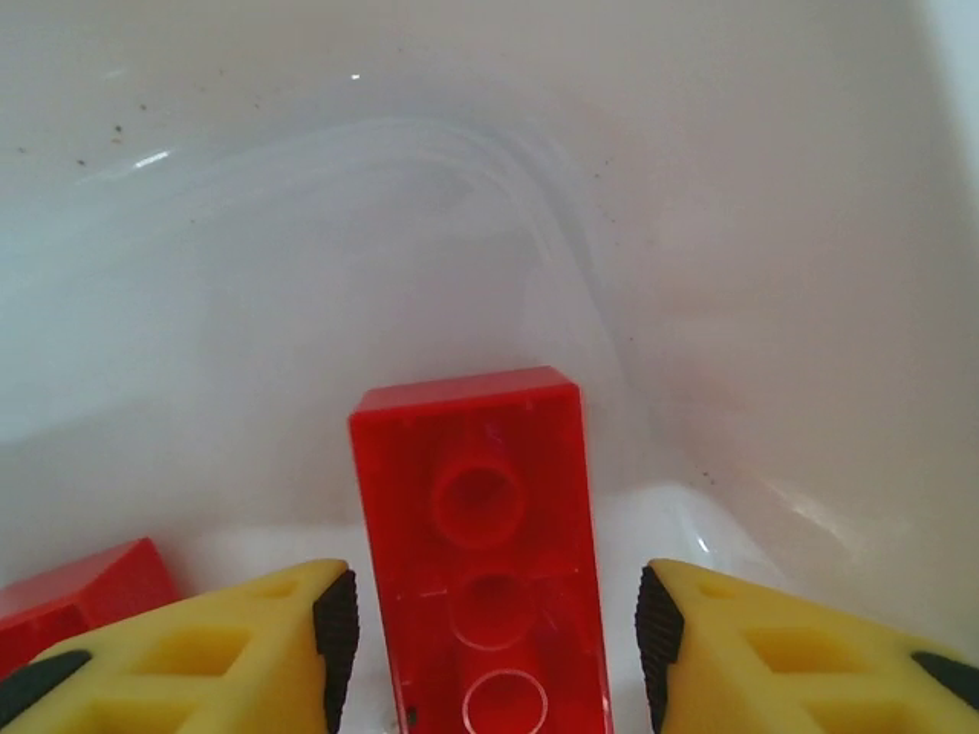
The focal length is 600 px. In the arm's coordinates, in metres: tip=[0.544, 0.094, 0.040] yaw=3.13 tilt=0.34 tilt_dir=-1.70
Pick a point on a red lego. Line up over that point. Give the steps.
Red lego: pixel (470, 462)
Where the gripper would land: (498, 586)
Error right in the image ≈ -0.004 m
Error up in the image ≈ 0.022 m
Image right, in the arm's axes = (cos(yaw), sin(yaw)) = (cos(3.13), sin(3.13)) = (-1.000, 0.012)
Image up, in the arm's axes = (-sin(yaw), cos(yaw)) = (-0.012, -1.000)
Move = error right · image right + error up · image up = -0.004 · (-1.000, 0.012) + 0.022 · (-0.012, -1.000) = (0.004, -0.022) m
Goal = tip + move = (0.544, 0.094) + (0.004, -0.022) = (0.548, 0.072) m
Length of the move = √(0.004² + (-0.022)²) = 0.022 m
Lined up before the move (within 0.02 m)? 0.022 ≥ 0.02, so no
